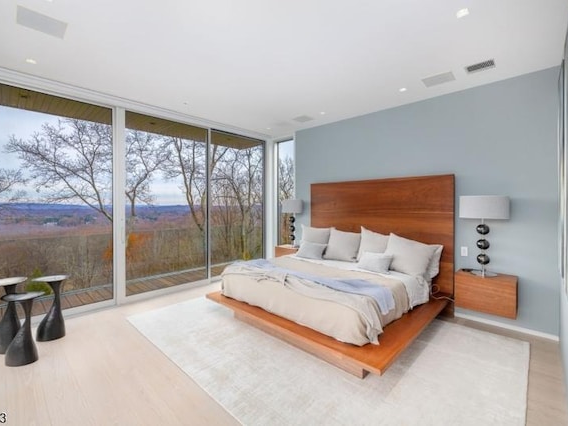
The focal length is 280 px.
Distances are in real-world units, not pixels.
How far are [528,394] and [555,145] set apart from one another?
2534 mm

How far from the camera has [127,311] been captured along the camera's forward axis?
148 inches

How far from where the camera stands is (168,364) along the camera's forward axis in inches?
99.3

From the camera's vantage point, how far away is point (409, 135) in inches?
164

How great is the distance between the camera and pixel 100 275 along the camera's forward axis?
388cm

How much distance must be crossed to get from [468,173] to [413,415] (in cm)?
296

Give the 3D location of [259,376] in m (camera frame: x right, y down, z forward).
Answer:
(-0.21, 1.38, 2.35)

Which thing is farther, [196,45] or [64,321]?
[64,321]

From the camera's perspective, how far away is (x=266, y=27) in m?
2.38

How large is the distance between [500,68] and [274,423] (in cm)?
406

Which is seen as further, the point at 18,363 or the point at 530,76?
the point at 530,76

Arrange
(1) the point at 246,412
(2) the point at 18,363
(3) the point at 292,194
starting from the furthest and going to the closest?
1. (3) the point at 292,194
2. (2) the point at 18,363
3. (1) the point at 246,412

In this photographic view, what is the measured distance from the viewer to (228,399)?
6.82 ft

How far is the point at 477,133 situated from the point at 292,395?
367cm

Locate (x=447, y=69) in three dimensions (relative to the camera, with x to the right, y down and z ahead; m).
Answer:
(1.80, -1.59, 3.15)

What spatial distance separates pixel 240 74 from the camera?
126 inches

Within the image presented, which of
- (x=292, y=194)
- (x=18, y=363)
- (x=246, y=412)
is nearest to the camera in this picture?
(x=246, y=412)

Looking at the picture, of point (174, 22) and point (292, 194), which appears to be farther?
point (292, 194)

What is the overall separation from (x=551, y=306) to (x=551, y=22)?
2.81m

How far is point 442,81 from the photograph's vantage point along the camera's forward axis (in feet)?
11.2

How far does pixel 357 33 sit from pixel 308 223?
11.6 ft

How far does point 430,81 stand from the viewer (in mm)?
3429

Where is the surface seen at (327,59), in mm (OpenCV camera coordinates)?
(444, -1590, 2903)
